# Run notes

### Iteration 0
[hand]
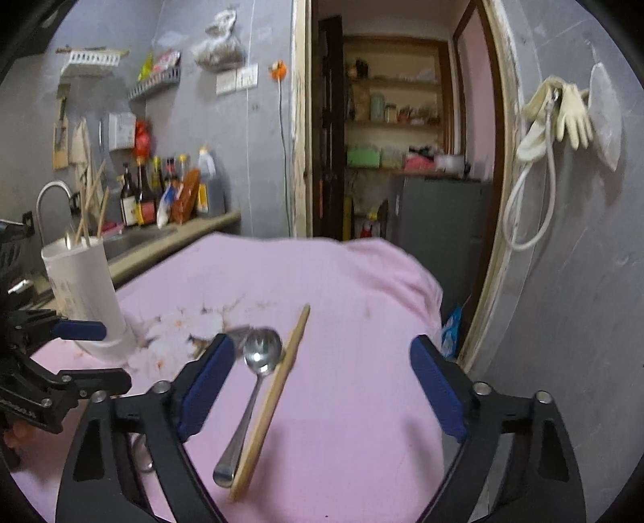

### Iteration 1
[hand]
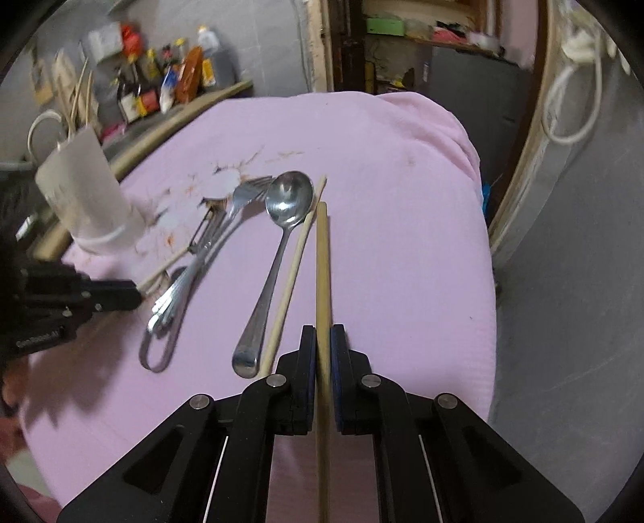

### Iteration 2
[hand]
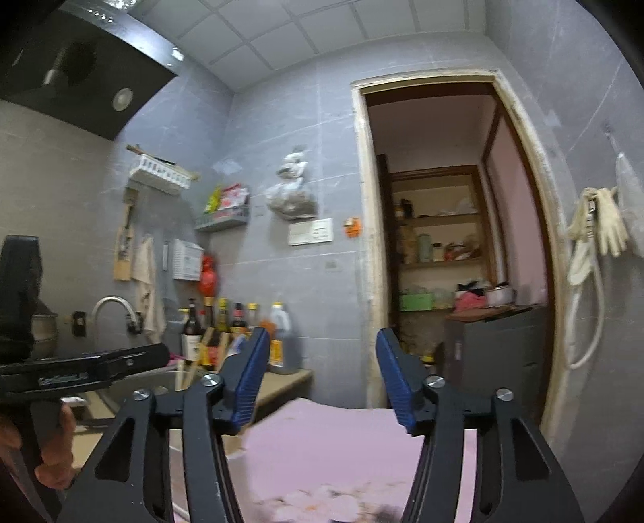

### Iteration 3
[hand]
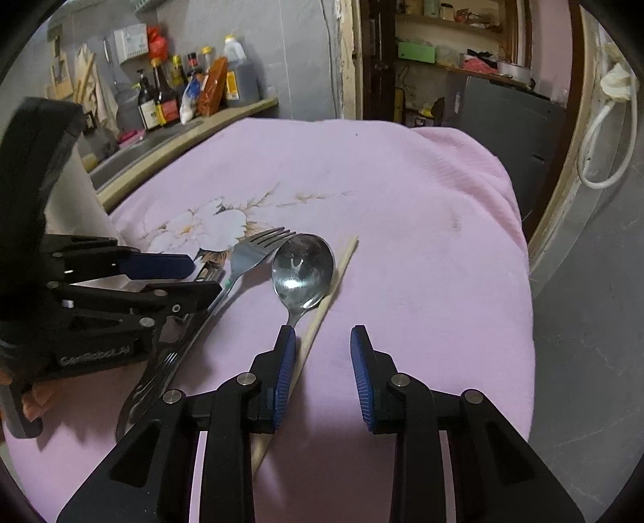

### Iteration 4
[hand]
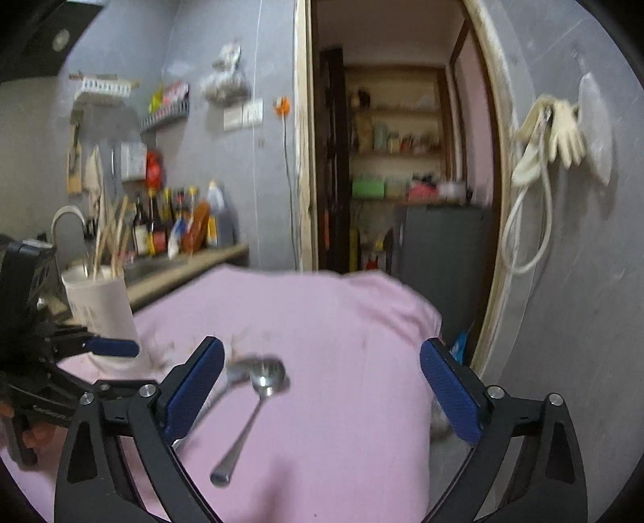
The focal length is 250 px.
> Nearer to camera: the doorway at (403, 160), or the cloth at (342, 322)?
the cloth
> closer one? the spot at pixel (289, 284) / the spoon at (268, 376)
the spoon at (268, 376)
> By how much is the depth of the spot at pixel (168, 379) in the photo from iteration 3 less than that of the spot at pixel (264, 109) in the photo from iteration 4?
0.621 meters
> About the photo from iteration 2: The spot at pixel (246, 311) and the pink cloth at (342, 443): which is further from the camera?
the spot at pixel (246, 311)
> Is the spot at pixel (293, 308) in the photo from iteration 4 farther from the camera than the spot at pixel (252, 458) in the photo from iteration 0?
yes
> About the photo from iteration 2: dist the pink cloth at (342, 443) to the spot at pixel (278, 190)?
0.825 meters
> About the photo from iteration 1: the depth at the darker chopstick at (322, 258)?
0.160 meters
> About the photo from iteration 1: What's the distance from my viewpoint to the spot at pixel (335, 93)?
0.352 meters
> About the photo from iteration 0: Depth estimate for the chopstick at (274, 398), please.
0.177 meters
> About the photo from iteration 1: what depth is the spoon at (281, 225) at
0.188 meters
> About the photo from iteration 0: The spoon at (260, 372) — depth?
0.207 meters
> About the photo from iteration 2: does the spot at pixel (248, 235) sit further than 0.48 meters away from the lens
yes
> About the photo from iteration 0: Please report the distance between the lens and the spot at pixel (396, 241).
1.175 meters
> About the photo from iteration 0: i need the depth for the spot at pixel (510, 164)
0.564 meters
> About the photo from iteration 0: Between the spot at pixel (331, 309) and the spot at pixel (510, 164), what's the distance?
0.763 meters
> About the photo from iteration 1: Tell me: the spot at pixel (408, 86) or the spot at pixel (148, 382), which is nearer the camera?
the spot at pixel (148, 382)
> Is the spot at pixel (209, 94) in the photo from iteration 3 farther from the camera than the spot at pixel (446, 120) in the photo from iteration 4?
no
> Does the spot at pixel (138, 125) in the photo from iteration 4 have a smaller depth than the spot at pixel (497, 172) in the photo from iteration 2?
yes
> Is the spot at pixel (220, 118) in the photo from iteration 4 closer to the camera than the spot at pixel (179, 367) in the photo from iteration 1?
no
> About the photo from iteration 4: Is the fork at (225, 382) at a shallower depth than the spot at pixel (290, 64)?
yes
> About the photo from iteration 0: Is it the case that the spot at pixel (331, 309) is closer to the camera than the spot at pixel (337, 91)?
yes
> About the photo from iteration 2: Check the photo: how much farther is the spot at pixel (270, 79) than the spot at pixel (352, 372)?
0.354 meters
